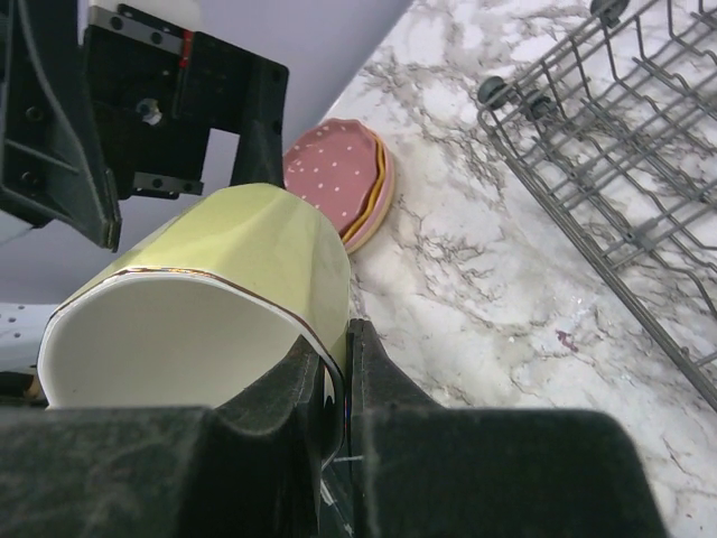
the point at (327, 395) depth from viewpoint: 12 centimetres
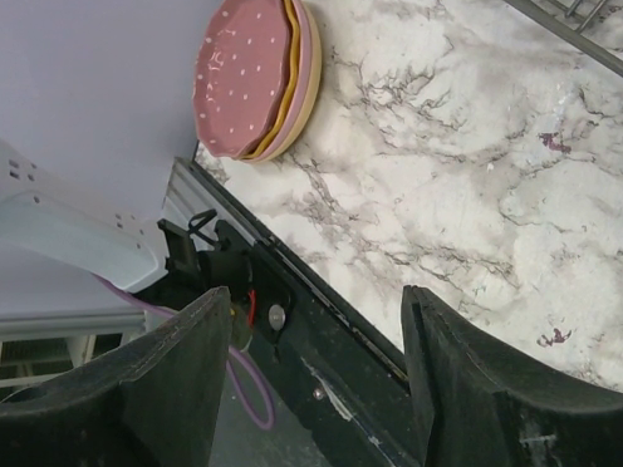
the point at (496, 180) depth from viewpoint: 36 centimetres
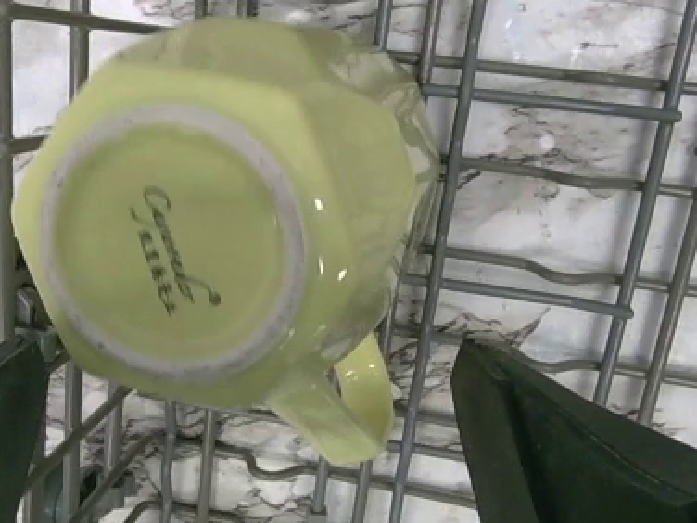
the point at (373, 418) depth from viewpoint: 20 centimetres
